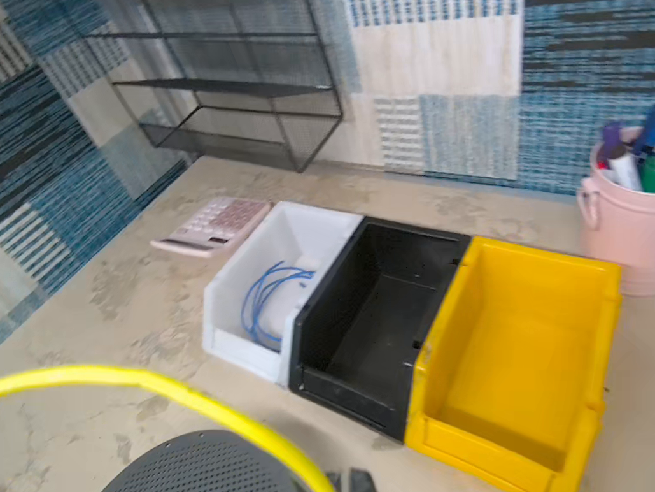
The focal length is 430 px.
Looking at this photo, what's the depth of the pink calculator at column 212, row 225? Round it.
around 64 centimeters
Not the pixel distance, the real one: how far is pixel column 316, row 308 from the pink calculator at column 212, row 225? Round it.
around 30 centimeters
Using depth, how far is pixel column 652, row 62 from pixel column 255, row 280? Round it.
around 46 centimeters
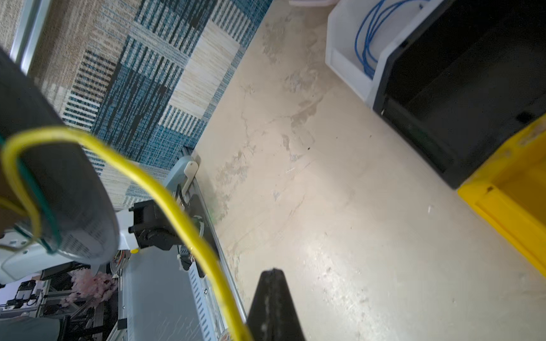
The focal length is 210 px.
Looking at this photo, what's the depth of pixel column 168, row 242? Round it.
around 46 centimeters
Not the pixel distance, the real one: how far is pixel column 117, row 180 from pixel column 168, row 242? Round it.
around 39 centimeters
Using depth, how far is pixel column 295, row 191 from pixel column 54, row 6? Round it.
around 61 centimeters
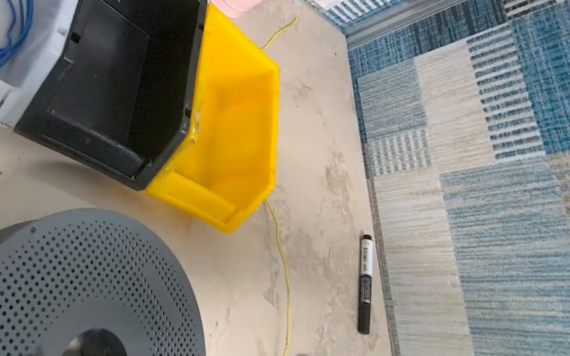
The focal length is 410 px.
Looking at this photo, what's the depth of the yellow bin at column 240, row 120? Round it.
around 48 centimeters
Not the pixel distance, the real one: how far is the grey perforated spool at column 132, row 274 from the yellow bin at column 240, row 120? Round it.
around 25 centimeters
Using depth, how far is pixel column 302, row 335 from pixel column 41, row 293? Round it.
around 39 centimeters
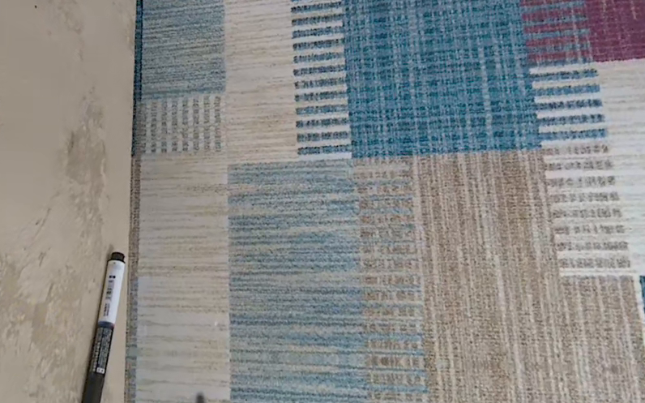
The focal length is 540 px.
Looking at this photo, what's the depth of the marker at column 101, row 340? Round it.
around 48 centimeters
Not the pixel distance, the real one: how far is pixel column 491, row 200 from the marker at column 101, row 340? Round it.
around 42 centimeters
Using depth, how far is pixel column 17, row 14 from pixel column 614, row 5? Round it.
around 60 centimeters
